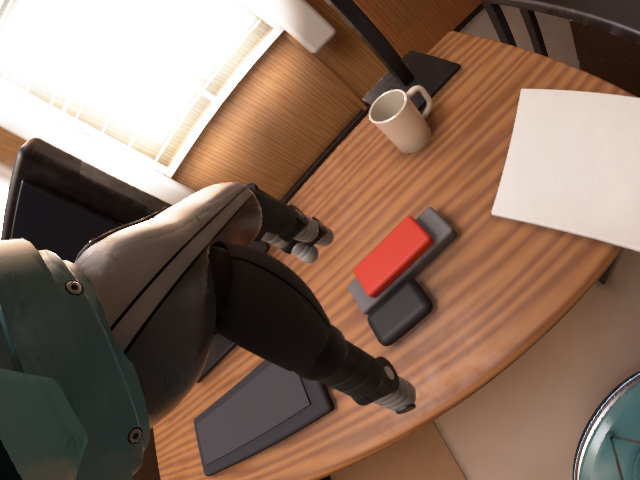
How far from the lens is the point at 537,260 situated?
0.32 metres

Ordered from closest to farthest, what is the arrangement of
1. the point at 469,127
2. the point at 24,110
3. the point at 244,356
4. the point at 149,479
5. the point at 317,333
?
the point at 317,333 < the point at 469,127 < the point at 244,356 < the point at 24,110 < the point at 149,479

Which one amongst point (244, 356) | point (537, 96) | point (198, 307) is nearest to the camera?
point (198, 307)

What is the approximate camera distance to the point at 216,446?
55.1cm

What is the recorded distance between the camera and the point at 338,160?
0.66 metres

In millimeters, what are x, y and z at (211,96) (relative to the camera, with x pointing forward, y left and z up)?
(1360, 539, 713)

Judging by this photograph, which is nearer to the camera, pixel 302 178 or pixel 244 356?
pixel 244 356

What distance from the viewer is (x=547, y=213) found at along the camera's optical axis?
1.042 feet

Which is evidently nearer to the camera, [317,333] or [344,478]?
[317,333]

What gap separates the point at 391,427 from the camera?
1.191ft

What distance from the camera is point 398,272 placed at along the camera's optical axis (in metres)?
0.41

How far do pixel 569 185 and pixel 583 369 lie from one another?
78.6 centimetres

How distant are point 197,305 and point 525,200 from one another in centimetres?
41.4

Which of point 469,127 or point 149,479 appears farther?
point 149,479

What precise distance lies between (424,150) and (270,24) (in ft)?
4.03

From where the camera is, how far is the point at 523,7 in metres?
0.40

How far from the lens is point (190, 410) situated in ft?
2.34

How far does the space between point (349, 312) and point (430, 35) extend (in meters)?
1.84

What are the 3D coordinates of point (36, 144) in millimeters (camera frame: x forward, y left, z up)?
(320, 439, 148)

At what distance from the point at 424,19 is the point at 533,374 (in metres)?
1.89

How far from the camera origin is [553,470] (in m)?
0.58

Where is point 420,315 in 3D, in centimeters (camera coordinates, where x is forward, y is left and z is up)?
(38.5, -13.2, -9.9)

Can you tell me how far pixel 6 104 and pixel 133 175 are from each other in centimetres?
84.4
